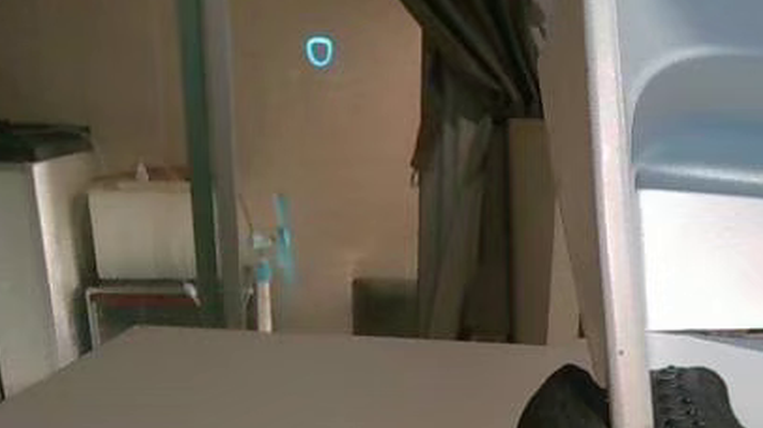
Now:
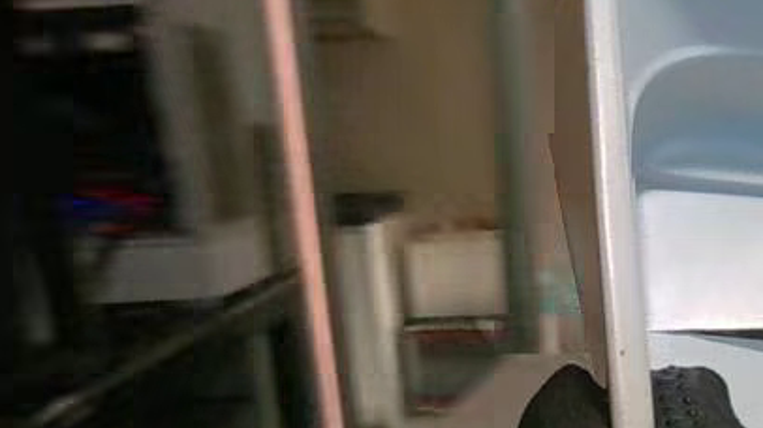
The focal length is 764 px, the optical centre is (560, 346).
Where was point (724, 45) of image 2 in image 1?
moved
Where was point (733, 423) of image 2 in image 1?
on the gripper
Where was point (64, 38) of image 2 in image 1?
out of view
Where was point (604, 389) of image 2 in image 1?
on the gripper
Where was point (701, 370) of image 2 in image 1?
on the gripper
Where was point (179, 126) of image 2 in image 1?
out of view
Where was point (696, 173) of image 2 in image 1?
moved
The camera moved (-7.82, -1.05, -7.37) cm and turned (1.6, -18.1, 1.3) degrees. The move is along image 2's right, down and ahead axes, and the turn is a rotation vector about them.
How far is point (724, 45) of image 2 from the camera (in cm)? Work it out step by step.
Same point in image 1: it moved, so can't triangulate
Depth by eye ~ 11.8 cm
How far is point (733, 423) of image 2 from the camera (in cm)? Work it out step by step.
Same point in image 1: it moves with the camera, so can't triangulate
Depth by eye ~ 7.6 cm
